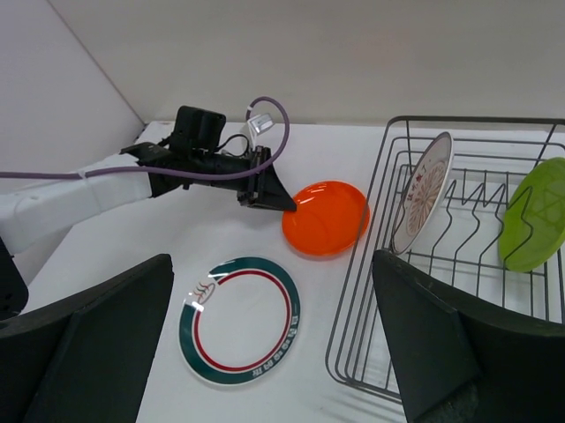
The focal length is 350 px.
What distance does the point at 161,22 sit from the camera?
2.221 feet

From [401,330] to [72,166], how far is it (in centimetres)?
90.4

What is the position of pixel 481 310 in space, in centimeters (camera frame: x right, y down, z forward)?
(4.6, 2.3, 8.1)

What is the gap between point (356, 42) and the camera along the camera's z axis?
58.0cm

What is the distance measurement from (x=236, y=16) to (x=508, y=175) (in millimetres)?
536

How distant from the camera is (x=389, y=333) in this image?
125 millimetres

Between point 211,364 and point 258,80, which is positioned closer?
point 211,364

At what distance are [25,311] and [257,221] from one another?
1.624 ft

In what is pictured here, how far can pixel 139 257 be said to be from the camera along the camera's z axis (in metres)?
0.68

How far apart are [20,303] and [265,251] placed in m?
0.34

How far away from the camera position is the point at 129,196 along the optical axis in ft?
1.51

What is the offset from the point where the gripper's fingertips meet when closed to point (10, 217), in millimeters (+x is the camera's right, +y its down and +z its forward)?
(-280, -16, 210)

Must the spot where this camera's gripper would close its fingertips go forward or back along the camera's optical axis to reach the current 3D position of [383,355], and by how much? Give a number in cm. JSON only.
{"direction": "forward", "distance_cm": 30.9}

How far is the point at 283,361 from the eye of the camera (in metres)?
0.49

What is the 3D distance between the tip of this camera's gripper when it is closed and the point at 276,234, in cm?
47.0

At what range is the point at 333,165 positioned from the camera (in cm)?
67.8

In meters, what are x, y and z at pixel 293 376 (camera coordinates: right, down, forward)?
(0.013, 0.223, 0.475)

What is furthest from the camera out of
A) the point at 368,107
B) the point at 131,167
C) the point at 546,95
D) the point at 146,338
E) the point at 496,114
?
the point at 368,107

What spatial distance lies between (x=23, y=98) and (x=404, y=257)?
80.0 cm

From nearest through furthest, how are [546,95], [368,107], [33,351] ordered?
[33,351], [546,95], [368,107]

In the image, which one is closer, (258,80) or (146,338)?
(146,338)

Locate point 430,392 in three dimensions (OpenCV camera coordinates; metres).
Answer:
(0.038, 0.047, 0.090)

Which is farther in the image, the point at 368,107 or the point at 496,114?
the point at 368,107

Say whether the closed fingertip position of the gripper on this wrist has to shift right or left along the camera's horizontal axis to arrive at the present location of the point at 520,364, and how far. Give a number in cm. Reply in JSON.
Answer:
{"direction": "right", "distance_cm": 4.3}

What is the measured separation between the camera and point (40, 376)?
69mm

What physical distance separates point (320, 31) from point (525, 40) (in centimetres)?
30.5

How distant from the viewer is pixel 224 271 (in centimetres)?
59.2
